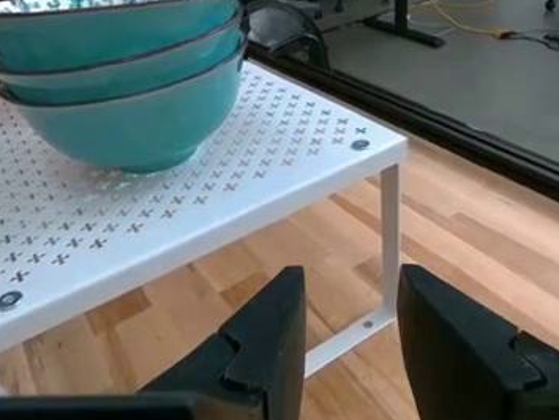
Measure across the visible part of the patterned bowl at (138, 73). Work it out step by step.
Real span ≈ 9.9 cm
Edges: (5, 83), (237, 45)
Span in the image = √((237 − 5)² + (83 − 45)²) = 235 px
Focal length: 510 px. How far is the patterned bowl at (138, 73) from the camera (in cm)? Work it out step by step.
Depth = focal length × real span ÷ span in the image = 510 × 9.9 ÷ 235 = 21.5 cm
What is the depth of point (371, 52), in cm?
319.4
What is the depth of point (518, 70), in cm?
277.4
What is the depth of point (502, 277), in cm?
36.7
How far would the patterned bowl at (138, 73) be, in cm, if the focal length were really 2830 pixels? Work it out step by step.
Depth = focal length × real span ÷ span in the image = 2830 × 9.9 ÷ 235 = 119.2 cm
